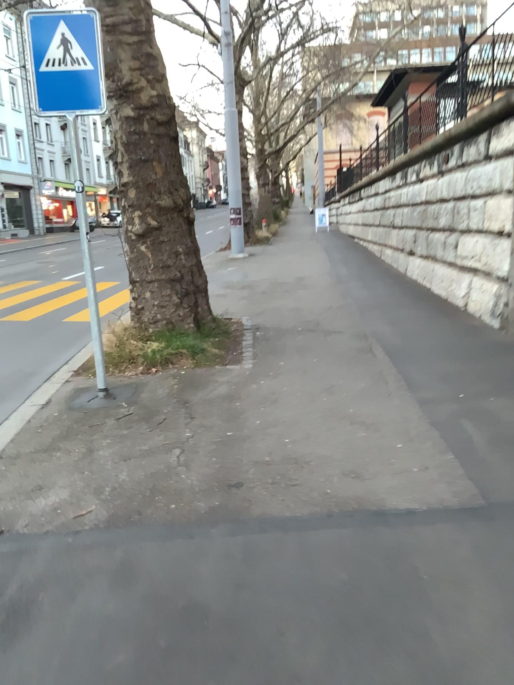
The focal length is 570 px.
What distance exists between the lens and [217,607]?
7.10ft

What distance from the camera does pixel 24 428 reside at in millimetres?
4227

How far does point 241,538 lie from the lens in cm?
262

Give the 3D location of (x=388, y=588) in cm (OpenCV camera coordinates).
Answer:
(51, 97, 218)

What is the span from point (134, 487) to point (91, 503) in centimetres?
25

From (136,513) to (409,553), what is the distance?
1.37 m

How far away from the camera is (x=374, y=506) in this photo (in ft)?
9.15

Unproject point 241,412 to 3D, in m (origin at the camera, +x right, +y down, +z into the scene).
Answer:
(-0.11, 0.57, 4.23)

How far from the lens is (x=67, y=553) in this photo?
2.62 metres

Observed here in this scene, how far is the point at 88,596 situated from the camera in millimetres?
2287

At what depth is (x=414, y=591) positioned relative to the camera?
2156 mm

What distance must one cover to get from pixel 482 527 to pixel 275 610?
3.39 feet

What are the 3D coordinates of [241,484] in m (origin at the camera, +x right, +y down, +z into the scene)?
(-0.08, 0.82, 3.14)

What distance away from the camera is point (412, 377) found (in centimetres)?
459

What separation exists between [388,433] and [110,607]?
2.03m

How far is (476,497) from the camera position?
9.09 ft

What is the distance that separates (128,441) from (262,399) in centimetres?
113

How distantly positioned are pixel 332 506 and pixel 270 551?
18.4 inches
